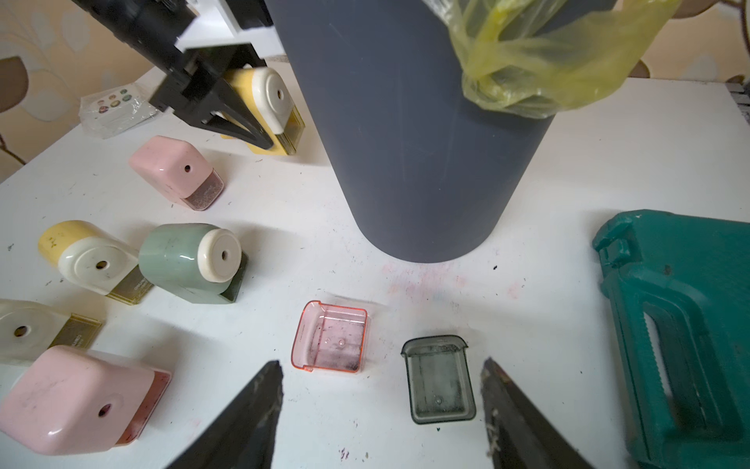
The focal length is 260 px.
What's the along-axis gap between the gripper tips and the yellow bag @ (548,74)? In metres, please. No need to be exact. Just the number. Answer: 0.05
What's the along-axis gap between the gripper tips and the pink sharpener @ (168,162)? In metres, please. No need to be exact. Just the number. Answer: 0.25
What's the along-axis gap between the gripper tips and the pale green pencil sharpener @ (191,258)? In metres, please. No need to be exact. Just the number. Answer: 0.14
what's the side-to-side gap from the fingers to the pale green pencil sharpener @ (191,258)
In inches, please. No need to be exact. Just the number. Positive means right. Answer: -7
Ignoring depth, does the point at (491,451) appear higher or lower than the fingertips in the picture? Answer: lower
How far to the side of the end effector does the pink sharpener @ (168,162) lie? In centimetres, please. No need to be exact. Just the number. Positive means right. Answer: -26
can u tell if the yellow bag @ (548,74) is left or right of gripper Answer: right
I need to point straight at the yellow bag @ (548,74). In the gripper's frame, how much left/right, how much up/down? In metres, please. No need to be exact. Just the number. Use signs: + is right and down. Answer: 0.06, -0.09
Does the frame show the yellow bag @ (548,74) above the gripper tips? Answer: yes
